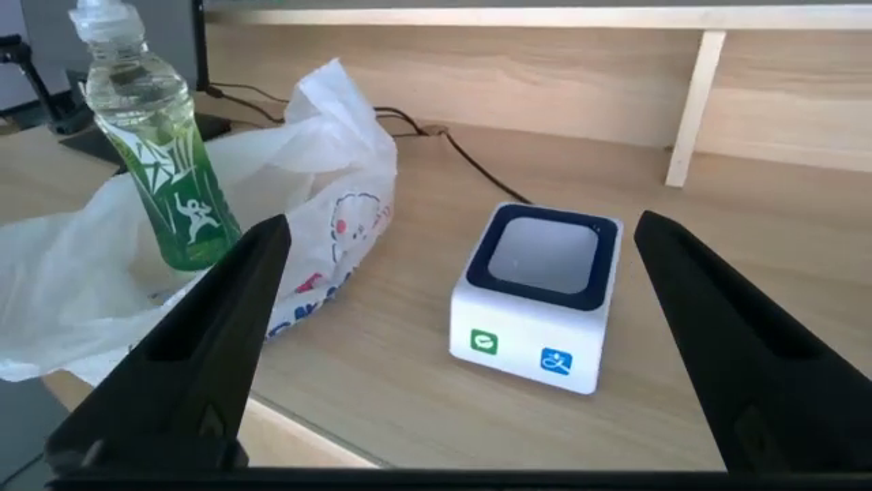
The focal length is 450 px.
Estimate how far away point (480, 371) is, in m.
0.295
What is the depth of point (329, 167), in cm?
49.0
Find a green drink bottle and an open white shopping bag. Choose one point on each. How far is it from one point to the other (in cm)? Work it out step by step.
Green drink bottle: pixel (156, 150), depth: about 31.8 cm
Open white shopping bag: pixel (334, 205), depth: about 34.7 cm
Gap across the image: about 12.7 cm
Depth gap = 34.7 - 31.8 = 2.9 cm
Straight-line distance = sqrt(gap across the image^2 + depth gap^2) = sqrt(12.7^2 + 2.9^2) = 13.0 cm
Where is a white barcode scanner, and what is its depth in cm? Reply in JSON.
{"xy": [537, 295], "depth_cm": 26.9}
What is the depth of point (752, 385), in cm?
7.8
